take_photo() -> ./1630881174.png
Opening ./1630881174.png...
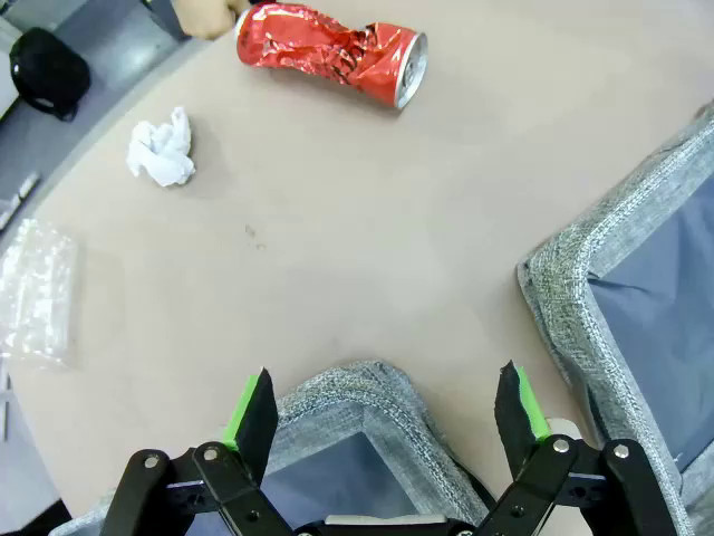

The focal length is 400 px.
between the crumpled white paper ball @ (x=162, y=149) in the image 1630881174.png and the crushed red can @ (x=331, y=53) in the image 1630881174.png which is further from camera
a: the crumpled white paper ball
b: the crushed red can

a

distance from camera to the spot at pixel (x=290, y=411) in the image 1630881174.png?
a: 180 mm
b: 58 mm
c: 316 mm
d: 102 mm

a

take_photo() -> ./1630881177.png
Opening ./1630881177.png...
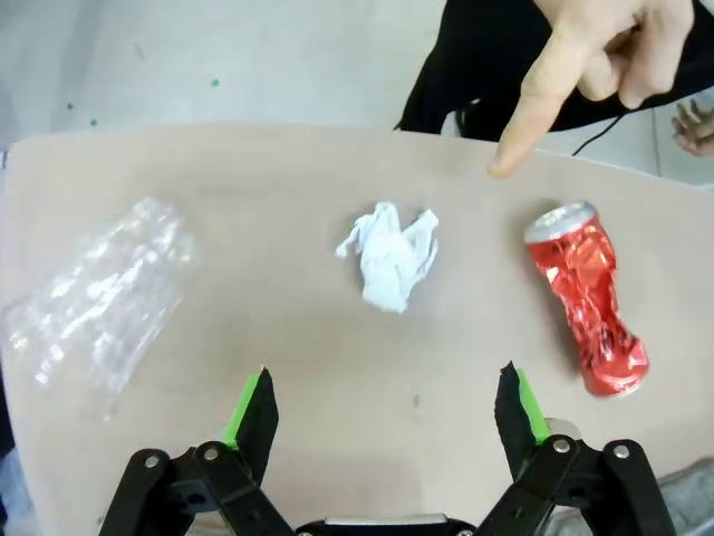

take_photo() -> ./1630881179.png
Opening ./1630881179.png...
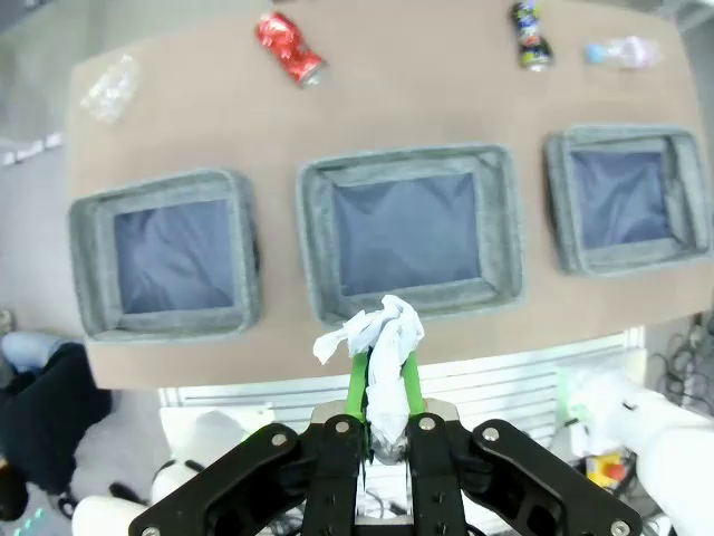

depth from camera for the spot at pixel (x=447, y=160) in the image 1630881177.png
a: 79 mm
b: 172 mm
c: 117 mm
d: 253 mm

d

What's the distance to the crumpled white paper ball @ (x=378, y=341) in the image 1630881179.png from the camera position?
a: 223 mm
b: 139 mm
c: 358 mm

b

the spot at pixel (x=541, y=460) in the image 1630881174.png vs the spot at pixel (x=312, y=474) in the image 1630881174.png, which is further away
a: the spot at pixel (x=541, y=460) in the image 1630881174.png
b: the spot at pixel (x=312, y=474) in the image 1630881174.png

b

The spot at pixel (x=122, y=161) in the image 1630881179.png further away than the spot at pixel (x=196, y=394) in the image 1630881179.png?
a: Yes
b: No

b

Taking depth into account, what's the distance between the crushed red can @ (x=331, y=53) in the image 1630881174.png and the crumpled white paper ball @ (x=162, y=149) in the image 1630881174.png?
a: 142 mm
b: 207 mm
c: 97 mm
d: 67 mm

a

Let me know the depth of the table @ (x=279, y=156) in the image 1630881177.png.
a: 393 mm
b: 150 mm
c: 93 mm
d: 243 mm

d

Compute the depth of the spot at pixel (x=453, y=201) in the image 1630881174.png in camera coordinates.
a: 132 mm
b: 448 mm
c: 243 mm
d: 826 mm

c

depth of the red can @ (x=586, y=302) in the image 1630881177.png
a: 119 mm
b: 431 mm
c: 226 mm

c

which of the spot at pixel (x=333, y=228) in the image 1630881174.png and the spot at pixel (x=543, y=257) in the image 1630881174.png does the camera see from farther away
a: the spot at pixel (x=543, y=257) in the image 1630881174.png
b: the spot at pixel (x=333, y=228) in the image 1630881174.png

b

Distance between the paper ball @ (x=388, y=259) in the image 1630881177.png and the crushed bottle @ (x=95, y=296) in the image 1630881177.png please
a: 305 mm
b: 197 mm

b

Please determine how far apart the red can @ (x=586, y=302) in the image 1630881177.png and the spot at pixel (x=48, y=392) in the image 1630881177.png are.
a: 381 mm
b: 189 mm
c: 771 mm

a

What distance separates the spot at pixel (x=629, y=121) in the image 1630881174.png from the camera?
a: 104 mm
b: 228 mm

b

